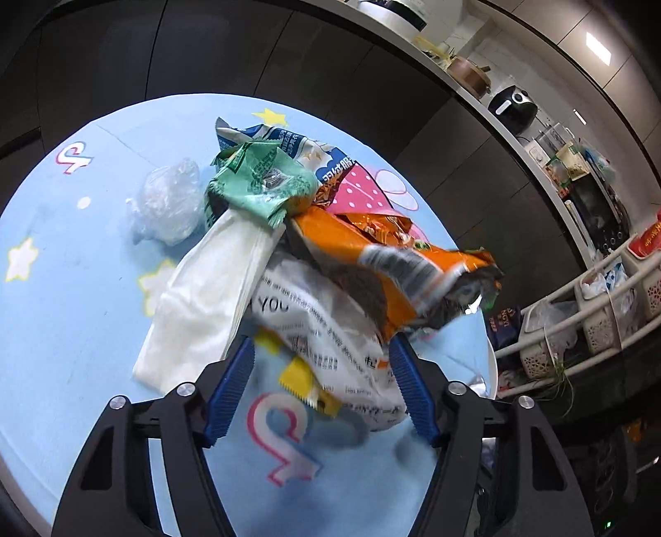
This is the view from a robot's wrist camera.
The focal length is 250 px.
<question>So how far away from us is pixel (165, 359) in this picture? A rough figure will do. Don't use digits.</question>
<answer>One hundred ten millimetres</answer>
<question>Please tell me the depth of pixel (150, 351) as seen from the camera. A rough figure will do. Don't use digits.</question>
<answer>One hundred nine millimetres</answer>
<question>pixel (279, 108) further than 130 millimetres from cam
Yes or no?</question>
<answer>Yes</answer>
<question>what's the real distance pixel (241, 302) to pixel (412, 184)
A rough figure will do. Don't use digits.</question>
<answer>One thousand five hundred twenty-one millimetres</answer>
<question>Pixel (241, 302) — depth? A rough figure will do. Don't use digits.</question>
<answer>One hundred seventeen millimetres</answer>
